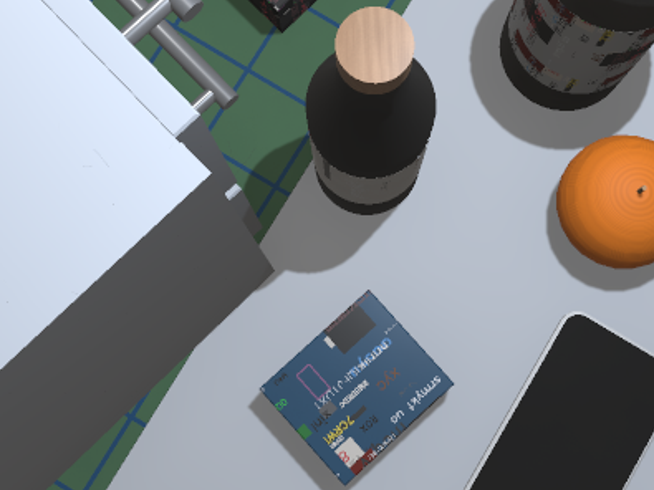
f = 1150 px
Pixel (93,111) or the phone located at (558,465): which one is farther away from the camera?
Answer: The phone located at (558,465).
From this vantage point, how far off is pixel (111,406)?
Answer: 0.581 m.
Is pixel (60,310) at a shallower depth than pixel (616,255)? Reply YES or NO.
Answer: YES.
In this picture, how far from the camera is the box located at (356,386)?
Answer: 0.615 m.
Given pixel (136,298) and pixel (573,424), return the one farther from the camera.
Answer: Pixel (573,424).
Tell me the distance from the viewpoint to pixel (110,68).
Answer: 0.378 m.
